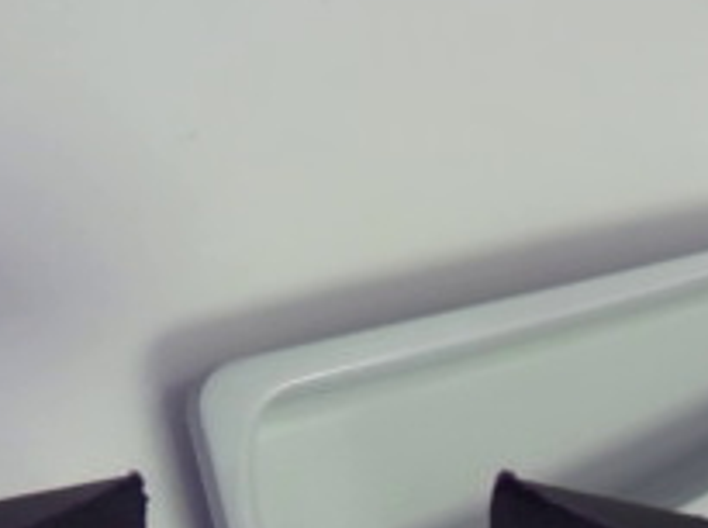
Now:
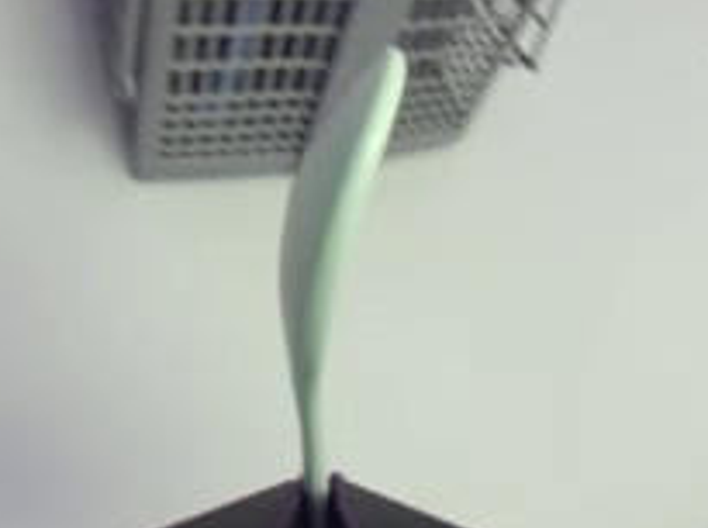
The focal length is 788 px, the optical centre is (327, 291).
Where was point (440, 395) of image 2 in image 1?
[268, 40]
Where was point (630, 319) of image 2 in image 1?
[475, 20]
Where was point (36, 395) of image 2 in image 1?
out of view
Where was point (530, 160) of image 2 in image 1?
out of view
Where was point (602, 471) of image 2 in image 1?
[420, 144]
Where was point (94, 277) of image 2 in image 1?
out of view
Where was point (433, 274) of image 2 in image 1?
out of view
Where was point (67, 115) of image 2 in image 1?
out of view
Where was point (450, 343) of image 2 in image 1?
out of view
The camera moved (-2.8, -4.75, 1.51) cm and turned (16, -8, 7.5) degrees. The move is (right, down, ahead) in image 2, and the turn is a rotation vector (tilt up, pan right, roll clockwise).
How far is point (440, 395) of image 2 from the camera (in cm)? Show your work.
Match in image 1: (268, 40)
Lens distortion: too large to triangulate
Estimated depth ≈ 27.4 cm
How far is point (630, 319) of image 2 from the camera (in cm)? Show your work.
Match in image 1: (475, 20)
Lens distortion: too large to triangulate
Estimated depth ≈ 31.4 cm
